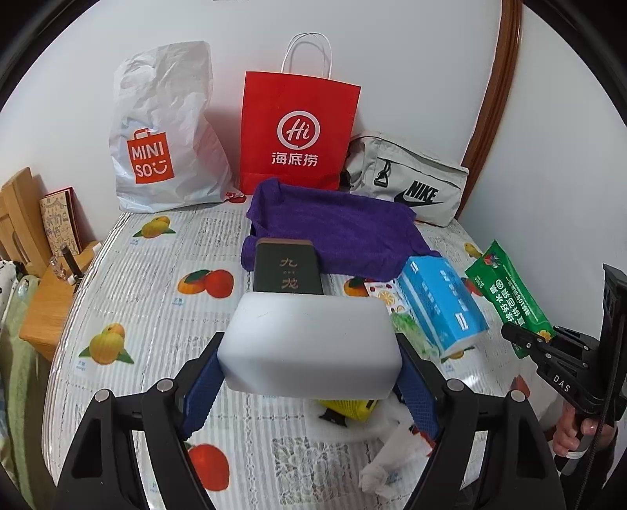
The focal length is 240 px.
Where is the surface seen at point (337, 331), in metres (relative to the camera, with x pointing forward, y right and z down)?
(0.105, 0.013, 0.026)

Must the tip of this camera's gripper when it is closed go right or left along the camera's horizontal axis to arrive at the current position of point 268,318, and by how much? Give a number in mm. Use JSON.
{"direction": "left", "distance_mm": 19}

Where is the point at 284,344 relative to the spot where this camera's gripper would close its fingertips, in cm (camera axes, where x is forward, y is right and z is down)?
(-3.2, -1.0, -0.5)

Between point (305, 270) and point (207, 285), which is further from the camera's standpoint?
point (207, 285)

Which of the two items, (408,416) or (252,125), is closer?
(408,416)

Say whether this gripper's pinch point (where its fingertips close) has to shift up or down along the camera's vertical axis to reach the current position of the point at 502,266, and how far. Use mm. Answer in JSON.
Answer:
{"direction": "up", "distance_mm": 41}

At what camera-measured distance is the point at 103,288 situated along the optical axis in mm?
270

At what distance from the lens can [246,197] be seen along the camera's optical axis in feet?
1.63

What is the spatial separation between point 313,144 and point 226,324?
383 millimetres

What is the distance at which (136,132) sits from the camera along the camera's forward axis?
0.875ft

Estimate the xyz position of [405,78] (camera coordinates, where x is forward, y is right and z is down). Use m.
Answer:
(0.444, 0.255, -0.514)

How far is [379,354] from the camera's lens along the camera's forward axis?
0.10 metres

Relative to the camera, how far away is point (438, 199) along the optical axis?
1.733 feet

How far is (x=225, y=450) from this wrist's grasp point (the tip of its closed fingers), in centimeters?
17.2

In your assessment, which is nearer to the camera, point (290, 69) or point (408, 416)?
point (408, 416)

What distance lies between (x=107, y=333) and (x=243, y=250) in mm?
233

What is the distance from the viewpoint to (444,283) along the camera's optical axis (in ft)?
1.06

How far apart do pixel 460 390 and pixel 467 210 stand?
2.879 ft

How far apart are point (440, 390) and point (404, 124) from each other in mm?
700

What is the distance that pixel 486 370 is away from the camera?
0.29 m

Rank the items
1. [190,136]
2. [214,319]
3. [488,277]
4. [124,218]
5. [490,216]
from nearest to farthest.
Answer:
1. [488,277]
2. [214,319]
3. [190,136]
4. [124,218]
5. [490,216]

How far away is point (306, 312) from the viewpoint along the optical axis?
114mm

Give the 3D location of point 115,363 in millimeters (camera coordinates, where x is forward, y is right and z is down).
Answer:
(206, -236, 111)

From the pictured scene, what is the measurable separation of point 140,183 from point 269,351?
434 mm

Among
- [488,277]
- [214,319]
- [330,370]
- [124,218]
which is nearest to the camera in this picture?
[330,370]

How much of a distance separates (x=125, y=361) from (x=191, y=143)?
1.102 feet

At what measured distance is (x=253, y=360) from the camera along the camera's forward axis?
93mm
